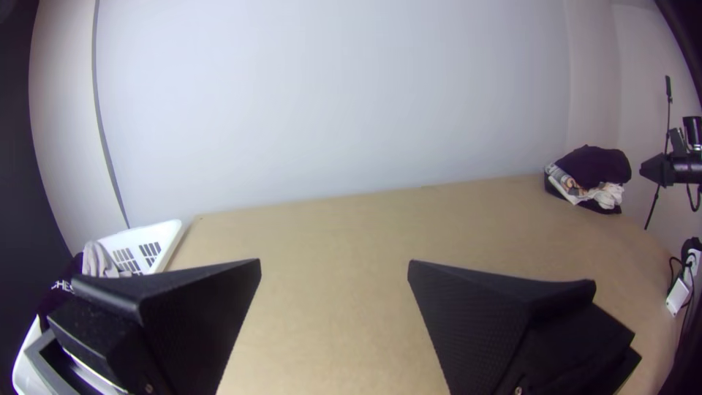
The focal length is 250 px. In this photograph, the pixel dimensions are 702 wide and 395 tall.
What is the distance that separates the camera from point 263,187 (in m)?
0.693

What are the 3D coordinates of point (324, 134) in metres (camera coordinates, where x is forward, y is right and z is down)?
(0.655, -0.024, -0.182)

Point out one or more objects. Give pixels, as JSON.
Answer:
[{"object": "thin black stand", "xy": [668, 115]}]

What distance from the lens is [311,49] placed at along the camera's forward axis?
55.7 cm

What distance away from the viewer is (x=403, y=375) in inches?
8.20

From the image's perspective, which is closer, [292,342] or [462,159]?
[292,342]

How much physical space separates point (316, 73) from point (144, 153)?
22.05 inches

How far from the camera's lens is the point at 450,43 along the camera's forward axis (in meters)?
0.580

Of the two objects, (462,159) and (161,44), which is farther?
(462,159)

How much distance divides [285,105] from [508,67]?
2.506 ft

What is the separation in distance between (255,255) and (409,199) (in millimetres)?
364

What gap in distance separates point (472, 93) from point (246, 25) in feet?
2.255

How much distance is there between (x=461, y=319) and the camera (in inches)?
2.63

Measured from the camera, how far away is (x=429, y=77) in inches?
24.48

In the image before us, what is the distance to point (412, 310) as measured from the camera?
28.8cm

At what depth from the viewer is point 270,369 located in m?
0.225

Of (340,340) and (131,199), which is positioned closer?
(340,340)

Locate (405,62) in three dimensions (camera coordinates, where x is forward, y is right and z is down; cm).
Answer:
(59.7, 19.8, -38.5)
